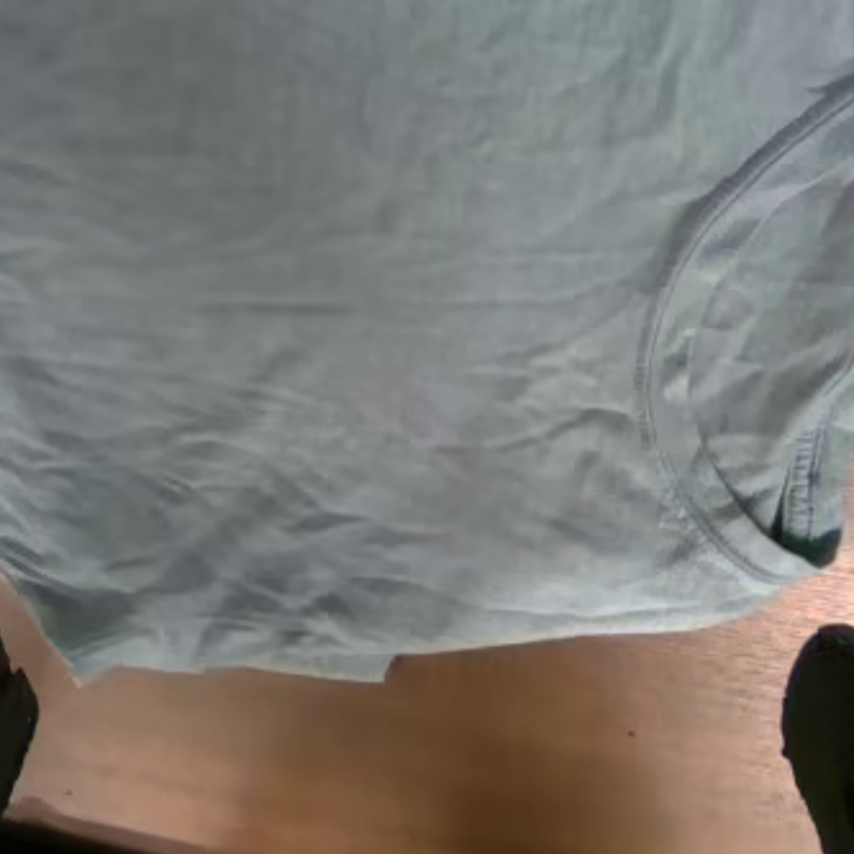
1. Is the gripper going to be short of the T-shirt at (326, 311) even after moving 0.3 metres in the direction it points?
no
2. left or right of the gripper, the T-shirt?
left
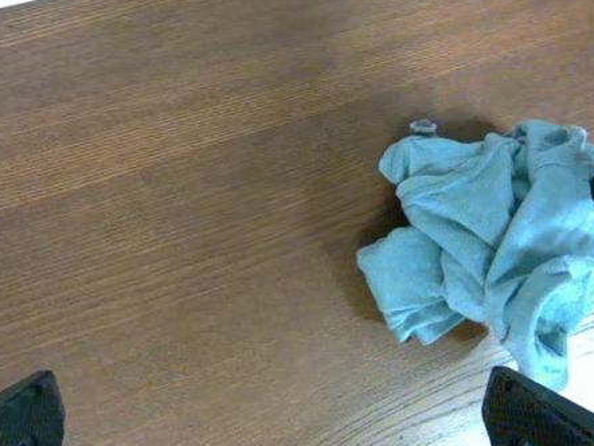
3. Is the gripper going to be short of the cloth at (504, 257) even after moving 0.1 metres in the direction it points?
yes
4. left or right of the gripper, the cloth?
right
